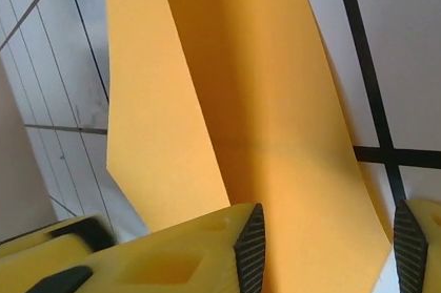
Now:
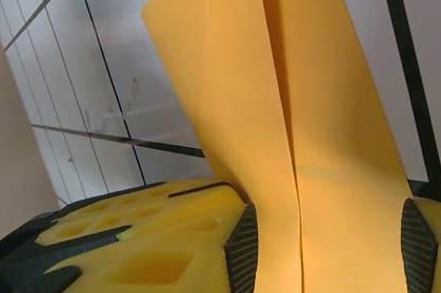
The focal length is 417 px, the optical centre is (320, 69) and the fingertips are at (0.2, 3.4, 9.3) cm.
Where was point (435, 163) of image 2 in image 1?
[384, 130]
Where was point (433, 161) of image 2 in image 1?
[383, 128]
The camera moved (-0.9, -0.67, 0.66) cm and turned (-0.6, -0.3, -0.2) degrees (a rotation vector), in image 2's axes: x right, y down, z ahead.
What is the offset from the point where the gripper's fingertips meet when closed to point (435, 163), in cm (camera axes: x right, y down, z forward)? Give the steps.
Same point in image 1: (384, 130)
Lens distortion: small
Corrected for the turn = (384, 130) rotated by (0.6, 0.3, 0.2) degrees = (386, 126)
Parallax in x = 386 - 435 = -49 px
Pixels from centre = 386 - 320 = 66 px
Depth = (focal length * move right - pixels from centre * move ahead) / parallax = (417 * (-0.9) - 66 * 0.66) / (-49) = (-375.3 - 43.56) / (-49) = -418.86 / (-49) = 8.5 cm
Right of the camera = (x - centre x) * depth / focal length = (435 - 320) * 8.5 / 417 = 2.3 cm
Down from the camera = (y - centre y) * depth / focal length = (163 - 69) * 8.5 / 417 = 1.9 cm
Offset = (right, down, depth) - fingertips = (2.3, 1.9, 8.5) - (0.2, 3.4, 9.3) = (2.1, -1.5, -0.8) cm
If I closed now, would that point be between the fingertips? maybe
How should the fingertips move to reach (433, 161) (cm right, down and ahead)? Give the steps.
Same point in image 1: (383, 128)
Lens distortion: small
Corrected for the turn = (383, 128) rotated by (0.6, 0.3, 0.2) degrees = (385, 124)
Parallax in x = 385 - 433 = -48 px
Pixels from centre = 385 - 320 = 65 px
Depth = (focal length * move right - pixels from centre * move ahead) / parallax = (417 * (-0.9) - 65 * 0.66) / (-48) = (-375.3 - 42.9) / (-48) = -418.2 / (-48) = 8.7 cm
Right of the camera = (x - centre x) * depth / focal length = (433 - 320) * 8.7 / 417 = 2.4 cm
Down from the camera = (y - centre y) * depth / focal length = (161 - 69) * 8.7 / 417 = 1.9 cm
Offset = (right, down, depth) - fingertips = (2.4, 1.9, 8.7) - (0.2, 3.4, 9.3) = (2.2, -1.5, -0.6) cm
If I closed now, would that point be between the fingertips? maybe
